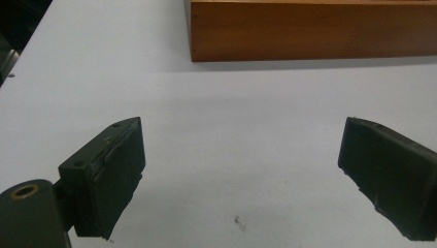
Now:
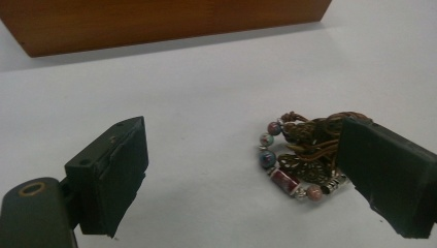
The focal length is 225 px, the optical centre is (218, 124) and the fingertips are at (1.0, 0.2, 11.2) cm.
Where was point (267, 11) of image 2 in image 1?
[400, 42]
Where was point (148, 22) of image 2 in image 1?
[296, 42]
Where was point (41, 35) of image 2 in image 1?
[210, 45]
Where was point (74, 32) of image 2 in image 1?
[235, 45]
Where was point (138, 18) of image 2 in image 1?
[290, 38]
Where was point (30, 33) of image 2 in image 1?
[203, 42]
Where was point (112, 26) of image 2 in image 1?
[266, 43]
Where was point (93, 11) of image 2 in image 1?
[259, 30]
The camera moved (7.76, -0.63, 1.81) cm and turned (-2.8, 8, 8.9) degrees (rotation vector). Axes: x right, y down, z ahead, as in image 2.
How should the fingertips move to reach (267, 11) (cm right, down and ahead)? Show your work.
Same point in image 1: (400, 42)
Lens distortion: small
Corrected for the turn = (400, 42) rotated by (2.8, -8, -8.9) degrees = (342, 14)
Shift in x = 342 - 267 = 75 px
Pixels from centre = 342 - 218 = 124 px
Depth = (focal length * move right - pixels from centre * move ahead) / shift = (225 * 7.76 - 124 * 1.81) / 75 = (1746 - 224.44) / 75 = 1521.56 / 75 = 20.3 cm
Right of the camera = (x - centre x) * depth / focal length = (267 - 218) * 20.3 / 225 = 4.4 cm
Down from the camera = (y - centre y) * depth / focal length = (11 - 124) * 20.3 / 225 = -10.2 cm
Offset = (right, down, depth) - fingertips = (4.4, -10.2, 20.3) - (1.0, 0.2, 11.2) = (3.4, -10.4, 9.1) cm
Between the fingers? no
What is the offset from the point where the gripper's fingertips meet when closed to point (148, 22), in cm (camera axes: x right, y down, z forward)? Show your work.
Same point in image 1: (296, 42)
Lens distortion: small
Corrected for the turn = (296, 42) rotated by (2.8, -8, -8.9) degrees = (249, 24)
Shift in x = 249 - 148 = 101 px
Pixels from centre = 249 - 218 = 31 px
Depth = (focal length * move right - pixels from centre * move ahead) / shift = (225 * 7.76 - 31 * 1.81) / 101 = (1746 - 56.11) / 101 = 1689.89 / 101 = 16.7 cm
Right of the camera = (x - centre x) * depth / focal length = (148 - 218) * 16.7 / 225 = -5.2 cm
Down from the camera = (y - centre y) * depth / focal length = (22 - 124) * 16.7 / 225 = -7.6 cm
Offset = (right, down, depth) - fingertips = (-5.2, -7.6, 16.7) - (1.0, 0.2, 11.2) = (-6.2, -7.8, 5.5) cm
Between the fingers? no
